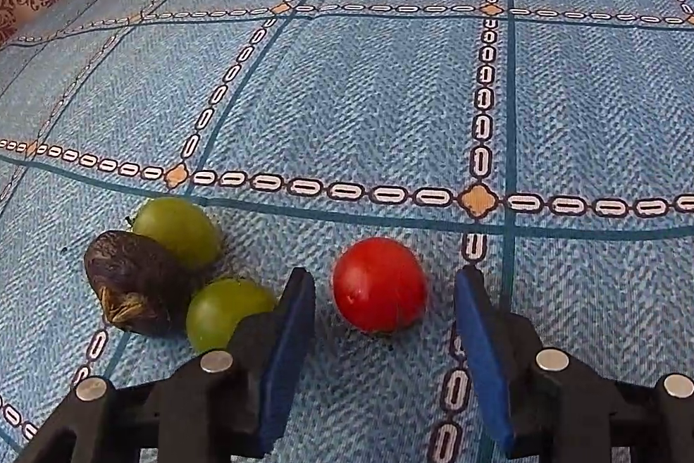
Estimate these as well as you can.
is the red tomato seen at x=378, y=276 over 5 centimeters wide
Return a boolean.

False

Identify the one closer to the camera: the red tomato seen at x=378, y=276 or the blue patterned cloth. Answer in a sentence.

Comparing how far the red tomato seen at x=378, y=276 and the blue patterned cloth are from the camera, the nearer is the red tomato.

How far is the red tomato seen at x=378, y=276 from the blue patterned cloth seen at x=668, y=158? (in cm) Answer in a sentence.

The 3D distance between the red tomato seen at x=378, y=276 and the blue patterned cloth seen at x=668, y=158 comes to 11.8 centimeters.

